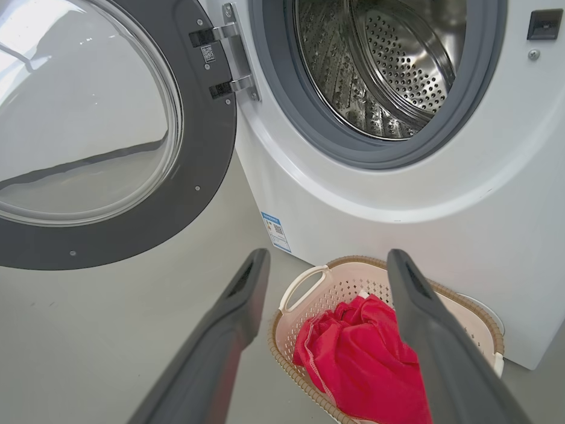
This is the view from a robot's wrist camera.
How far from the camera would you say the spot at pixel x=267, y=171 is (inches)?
That's 24.6in.
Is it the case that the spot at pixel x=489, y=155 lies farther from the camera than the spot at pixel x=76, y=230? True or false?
False
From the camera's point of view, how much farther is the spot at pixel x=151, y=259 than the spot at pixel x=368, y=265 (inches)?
17.7in farther.
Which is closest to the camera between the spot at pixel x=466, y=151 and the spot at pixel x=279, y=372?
That's the spot at pixel x=466, y=151.
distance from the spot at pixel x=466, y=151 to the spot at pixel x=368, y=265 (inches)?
It's about 10.0in.
